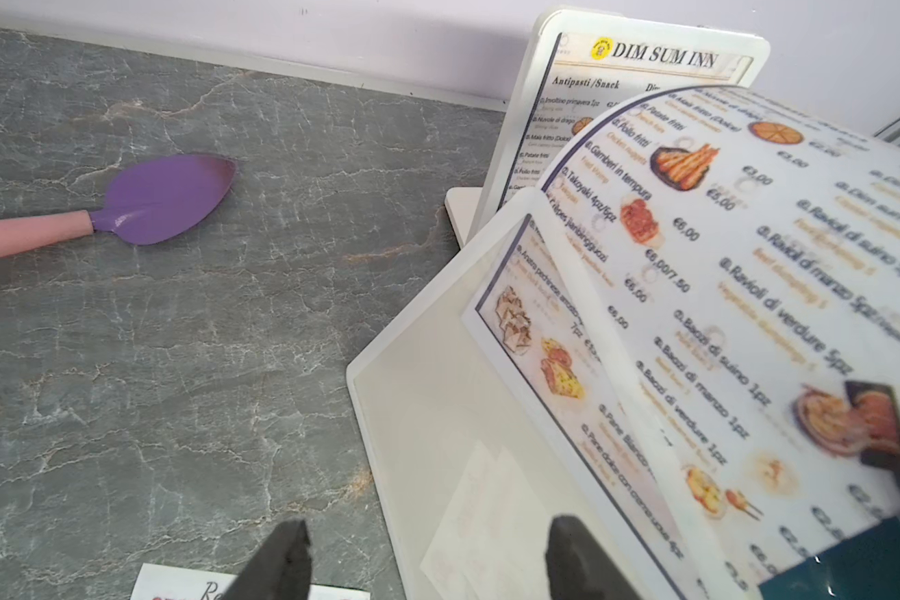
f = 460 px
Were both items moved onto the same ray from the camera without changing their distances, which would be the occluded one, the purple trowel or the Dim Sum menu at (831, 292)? The purple trowel.
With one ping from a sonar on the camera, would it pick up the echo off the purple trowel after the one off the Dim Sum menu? Yes.
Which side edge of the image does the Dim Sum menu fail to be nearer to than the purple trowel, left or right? Left.
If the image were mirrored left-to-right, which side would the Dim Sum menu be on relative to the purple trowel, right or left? Left.
